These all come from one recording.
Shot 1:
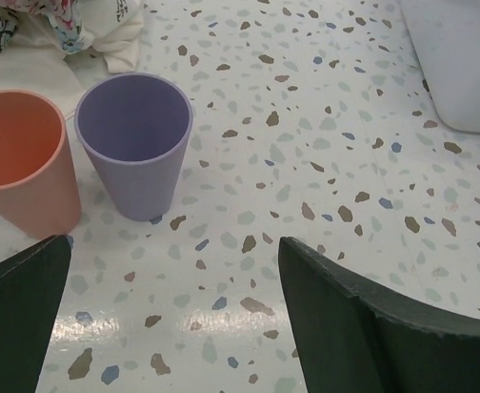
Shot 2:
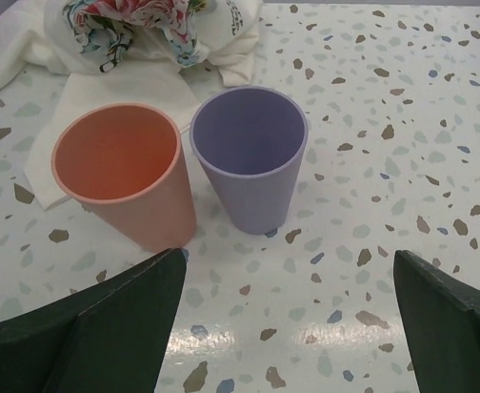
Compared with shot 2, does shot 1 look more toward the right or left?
right

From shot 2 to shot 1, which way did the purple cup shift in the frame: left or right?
left

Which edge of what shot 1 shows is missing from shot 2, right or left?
right

